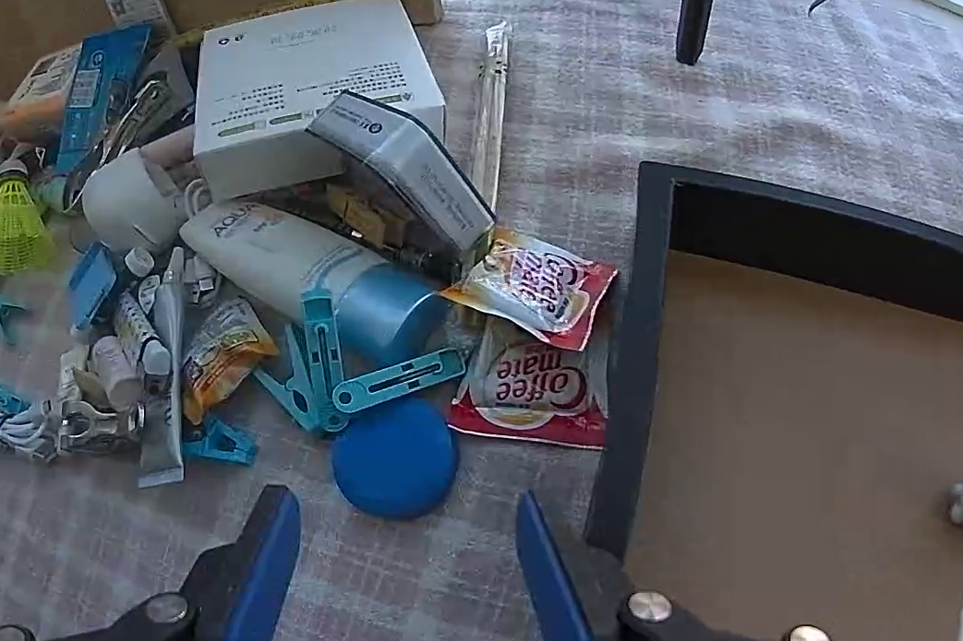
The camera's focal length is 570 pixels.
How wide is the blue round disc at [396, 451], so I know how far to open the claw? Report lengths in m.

About 0.048 m.

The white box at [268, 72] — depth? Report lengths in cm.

About 26.2 cm.

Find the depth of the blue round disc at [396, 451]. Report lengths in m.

About 0.214 m.

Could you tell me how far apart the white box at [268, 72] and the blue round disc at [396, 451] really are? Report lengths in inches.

About 7.9 in.

